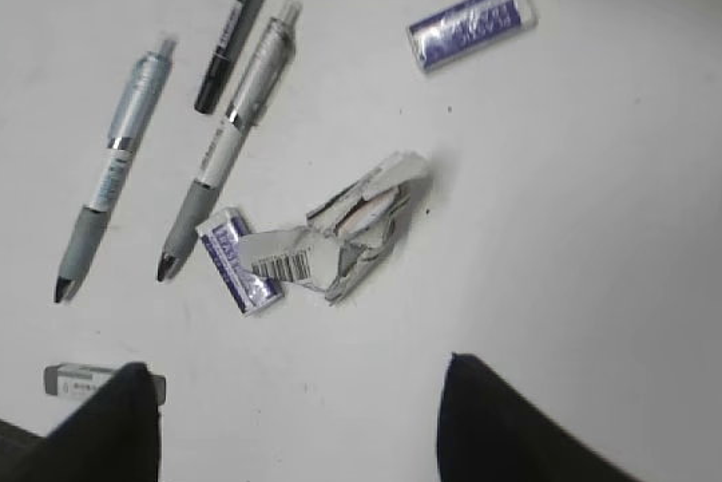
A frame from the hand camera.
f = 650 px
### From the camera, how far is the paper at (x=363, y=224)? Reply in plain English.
28.0cm.

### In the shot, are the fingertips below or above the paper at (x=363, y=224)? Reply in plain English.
The fingertips appear below the paper at (x=363, y=224) in the shot.

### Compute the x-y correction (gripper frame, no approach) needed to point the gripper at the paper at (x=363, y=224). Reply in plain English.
Go 3.0cm to the right and 2.4cm down.

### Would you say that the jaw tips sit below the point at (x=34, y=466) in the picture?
No.

